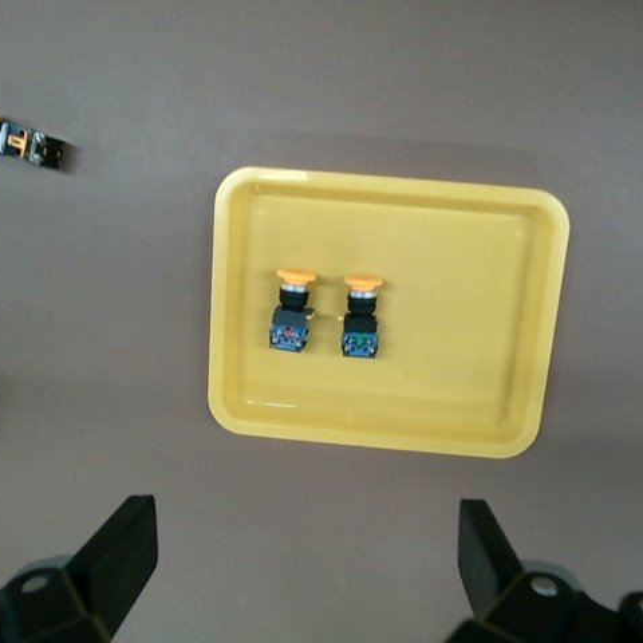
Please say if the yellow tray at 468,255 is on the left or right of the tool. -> right
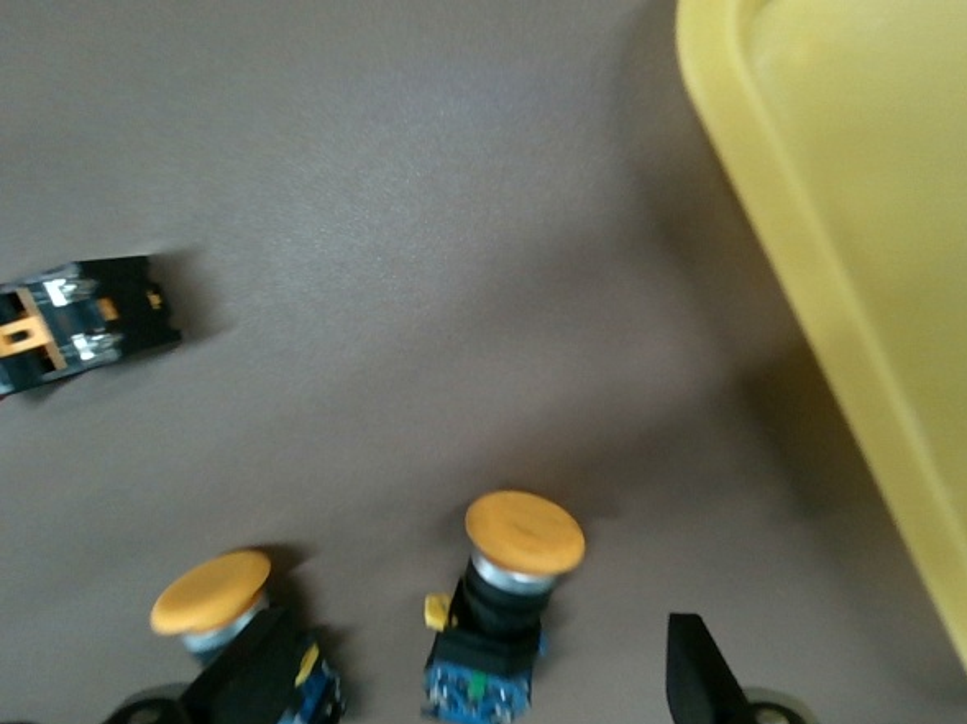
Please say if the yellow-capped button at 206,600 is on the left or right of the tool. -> left
